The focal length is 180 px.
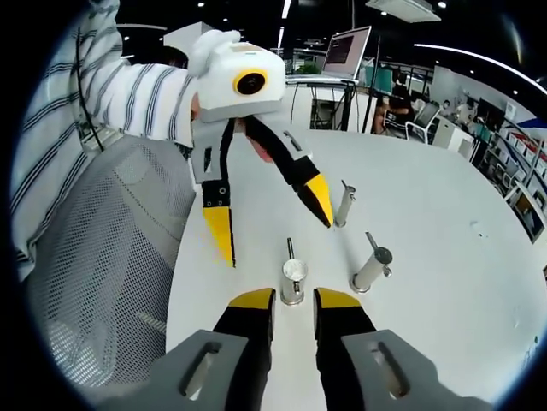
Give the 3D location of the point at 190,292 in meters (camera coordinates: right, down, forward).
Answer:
(-0.110, 0.095, 0.175)

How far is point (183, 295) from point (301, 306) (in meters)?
0.135

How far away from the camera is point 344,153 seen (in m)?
0.421

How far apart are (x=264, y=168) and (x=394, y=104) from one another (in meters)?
2.160

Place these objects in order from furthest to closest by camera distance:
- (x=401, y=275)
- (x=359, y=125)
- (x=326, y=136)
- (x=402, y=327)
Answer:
(x=359, y=125) → (x=326, y=136) → (x=401, y=275) → (x=402, y=327)

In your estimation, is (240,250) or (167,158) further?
(167,158)

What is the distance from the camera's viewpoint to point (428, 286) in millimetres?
172

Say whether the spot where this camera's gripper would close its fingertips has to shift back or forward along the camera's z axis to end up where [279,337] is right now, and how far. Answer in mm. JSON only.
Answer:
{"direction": "forward", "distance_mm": 20}

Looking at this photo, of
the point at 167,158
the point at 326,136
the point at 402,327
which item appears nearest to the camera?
the point at 402,327

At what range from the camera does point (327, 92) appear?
64.59 inches

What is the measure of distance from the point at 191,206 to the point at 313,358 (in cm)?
30.0

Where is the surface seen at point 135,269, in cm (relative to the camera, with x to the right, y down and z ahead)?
(-19.4, 7.7, 16.7)

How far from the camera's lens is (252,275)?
0.197 meters

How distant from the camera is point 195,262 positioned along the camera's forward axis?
0.204 metres

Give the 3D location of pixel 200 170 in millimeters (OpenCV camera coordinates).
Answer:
(-69, -32, 135)

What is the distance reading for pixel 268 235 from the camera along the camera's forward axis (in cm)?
23.9

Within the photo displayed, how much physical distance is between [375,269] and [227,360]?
145 mm

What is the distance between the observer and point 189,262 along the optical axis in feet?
0.668

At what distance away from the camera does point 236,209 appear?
0.275 metres

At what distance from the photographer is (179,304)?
0.162 meters

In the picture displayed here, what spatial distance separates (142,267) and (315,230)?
0.247 m

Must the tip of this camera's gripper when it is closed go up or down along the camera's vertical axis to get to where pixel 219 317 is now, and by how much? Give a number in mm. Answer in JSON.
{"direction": "down", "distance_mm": 50}

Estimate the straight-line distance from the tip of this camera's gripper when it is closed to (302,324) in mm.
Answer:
63

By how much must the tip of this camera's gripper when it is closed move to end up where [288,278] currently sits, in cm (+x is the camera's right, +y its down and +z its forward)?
(-0.1, -1.0, 0.5)

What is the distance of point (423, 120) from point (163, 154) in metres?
2.388

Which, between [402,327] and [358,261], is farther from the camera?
[358,261]

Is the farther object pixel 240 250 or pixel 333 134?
pixel 333 134
